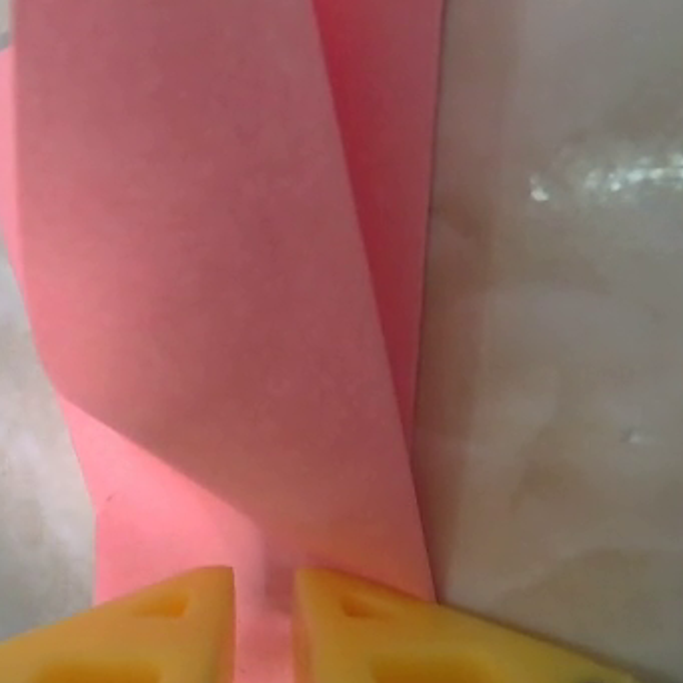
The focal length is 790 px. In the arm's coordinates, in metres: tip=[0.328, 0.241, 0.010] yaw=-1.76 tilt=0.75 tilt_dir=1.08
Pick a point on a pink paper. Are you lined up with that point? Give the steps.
Pink paper: at (207, 217)
Where the gripper would land if lowered vertically: (270, 602)
Offset right in the image ≈ 0.002 m
Offset up in the image ≈ 0.047 m
Image right, in the arm's axes = (cos(yaw), sin(yaw)) = (cos(-1.76), sin(-1.76)) = (-0.188, -0.982)
Image up, in the arm's axes = (-sin(yaw), cos(yaw)) = (0.982, -0.188)
Move = offset right * image right + offset up * image up = 0.002 * (-0.188, -0.982) + 0.047 * (0.982, -0.188) = (0.046, -0.011) m
Target = tip + move = (0.328, 0.241) + (0.046, -0.011) = (0.374, 0.230) m
Length of the move = sqrt(0.046^2 + (-0.011)^2) = 0.047 m
Lined up (within 0.02 m)? 0.047 >= 0.02, so no
